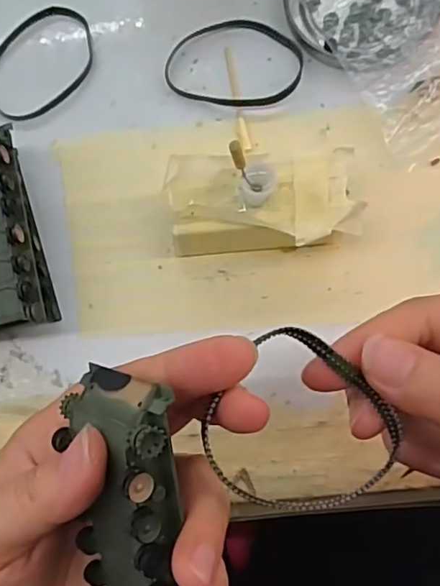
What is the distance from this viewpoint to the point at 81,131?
0.308m

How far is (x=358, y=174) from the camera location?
299mm

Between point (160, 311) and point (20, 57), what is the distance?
163 mm

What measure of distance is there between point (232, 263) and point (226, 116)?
3.07 inches

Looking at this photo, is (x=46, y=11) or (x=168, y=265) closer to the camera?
(x=168, y=265)

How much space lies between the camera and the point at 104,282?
0.288 meters

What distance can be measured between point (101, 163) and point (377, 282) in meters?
0.153

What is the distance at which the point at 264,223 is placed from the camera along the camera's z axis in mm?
260

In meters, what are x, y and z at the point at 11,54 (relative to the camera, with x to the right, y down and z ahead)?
(-0.115, -0.129, 0.319)

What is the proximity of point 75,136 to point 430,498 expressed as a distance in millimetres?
254

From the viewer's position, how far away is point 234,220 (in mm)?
260

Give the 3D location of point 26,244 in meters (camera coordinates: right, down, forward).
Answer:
(-0.088, -0.022, 0.253)

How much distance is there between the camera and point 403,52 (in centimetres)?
30.5

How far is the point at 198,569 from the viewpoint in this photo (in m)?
0.137

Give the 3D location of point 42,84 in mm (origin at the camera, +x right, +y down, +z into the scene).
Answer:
(-97, -111, 314)

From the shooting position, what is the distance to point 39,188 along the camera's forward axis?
0.983 ft

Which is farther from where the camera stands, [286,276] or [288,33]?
[288,33]

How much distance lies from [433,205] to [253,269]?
3.67 inches

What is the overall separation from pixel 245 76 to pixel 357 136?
0.218ft

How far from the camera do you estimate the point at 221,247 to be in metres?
0.266
